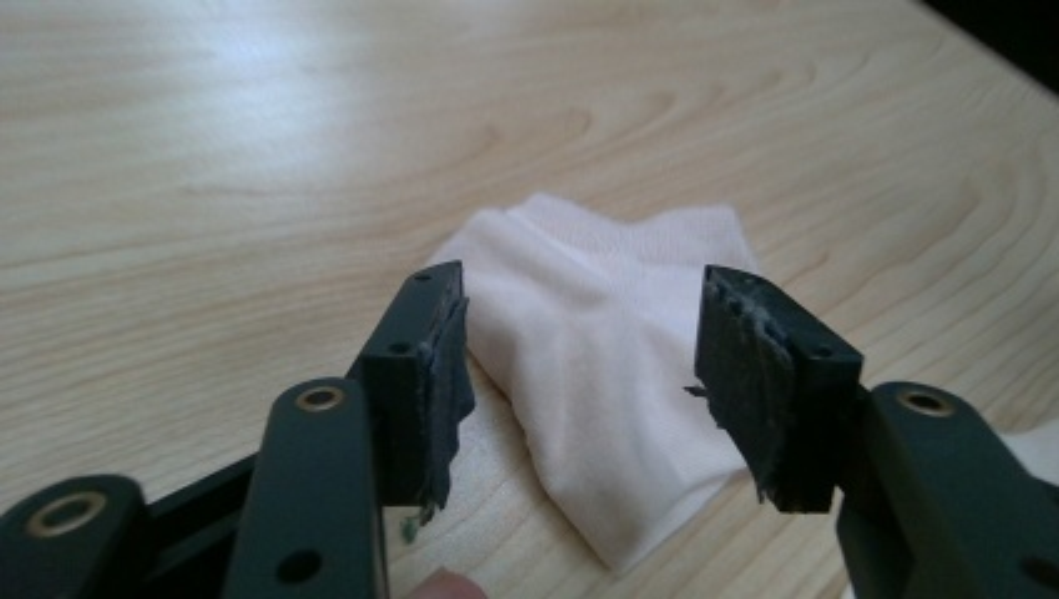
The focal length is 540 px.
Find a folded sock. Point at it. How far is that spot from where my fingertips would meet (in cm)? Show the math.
Where the fingertips would meet: pixel (575, 335), depth ≈ 11.4 cm
Folded sock: pixel (600, 270), depth ≈ 15.9 cm
Forward = object depth - fingertip depth = 15.9 - 11.4 = 4.5 cm
Right of the fingertips ≈ 1.1 cm
Down from the fingertips ≈ -1.6 cm
Distance = sqrt(forward^2 + right^2 + down^2) = sqrt(4.5^2 + 1.1^2 + (-1.6)^2) = 4.9 cm
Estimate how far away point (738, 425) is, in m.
0.089
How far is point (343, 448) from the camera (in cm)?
6.1
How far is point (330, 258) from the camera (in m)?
0.141
